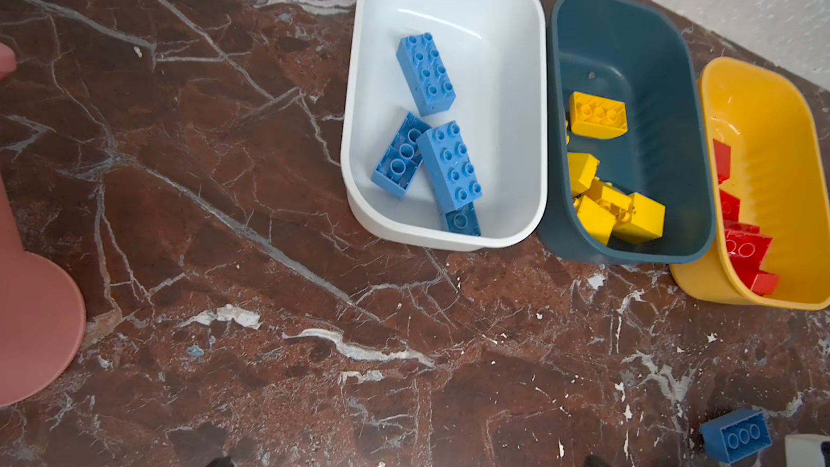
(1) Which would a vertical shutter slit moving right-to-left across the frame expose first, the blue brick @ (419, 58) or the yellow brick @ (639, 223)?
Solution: the yellow brick
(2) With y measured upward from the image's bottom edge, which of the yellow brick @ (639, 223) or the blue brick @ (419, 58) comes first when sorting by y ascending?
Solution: the yellow brick
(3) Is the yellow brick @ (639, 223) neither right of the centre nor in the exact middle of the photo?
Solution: no
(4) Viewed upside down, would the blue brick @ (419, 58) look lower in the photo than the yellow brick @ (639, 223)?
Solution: yes
